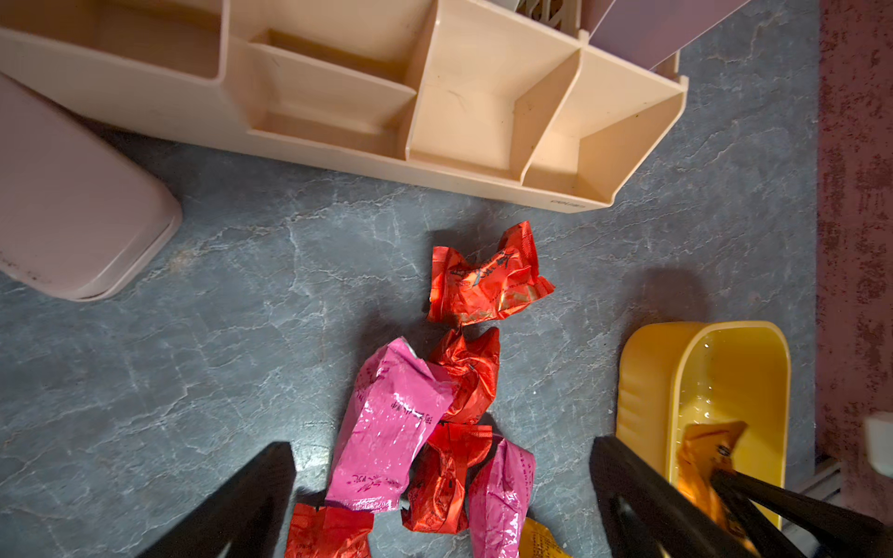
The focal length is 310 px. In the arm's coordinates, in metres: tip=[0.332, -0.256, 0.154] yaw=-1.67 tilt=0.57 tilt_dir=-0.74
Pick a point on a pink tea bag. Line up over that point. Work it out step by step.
Pink tea bag: pixel (398, 405)
Where the gripper would land: (386, 364)
Offset right in the picture ≈ 0.006 m
Offset up in the picture ≈ -0.021 m
Picture right, in the arm's axes = (cos(yaw), sin(yaw)) = (cos(-1.67), sin(-1.67)) = (-0.099, -0.995)
Picture up, in the arm's axes = (-sin(yaw), cos(yaw)) = (0.995, -0.099)
Move = offset right × picture right + offset up × picture up = 0.006 × (-0.099, -0.995) + (-0.021) × (0.995, -0.099) = (-0.021, -0.004) m
Goal = tip + move = (0.332, -0.256) + (-0.021, -0.004) = (0.311, -0.260) m
Distance to move = √((-0.021)² + (-0.004)²) = 0.021 m
Lined up to begin with (within 0.02 m)? 0.021 ≥ 0.02, so no
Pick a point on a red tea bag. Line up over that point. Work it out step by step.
Red tea bag: pixel (488, 291)
Where the gripper would land: (386, 364)
Offset right in the picture ≈ 0.075 m
Offset up in the picture ≈ 0.038 m
Picture right, in the arm's axes = (cos(yaw), sin(yaw)) = (cos(-1.67), sin(-1.67)) = (-0.099, -0.995)
Picture up, in the arm's axes = (-sin(yaw), cos(yaw)) = (0.995, -0.099)
Move = offset right × picture right + offset up × picture up = 0.075 × (-0.099, -0.995) + 0.038 × (0.995, -0.099) = (0.030, -0.078) m
Goal = tip + move = (0.332, -0.256) + (0.030, -0.078) = (0.362, -0.334) m
Distance to move = √(0.030² + (-0.078)²) = 0.084 m
Lined up to begin with (within 0.02 m)? 0.084 ≥ 0.02, so no
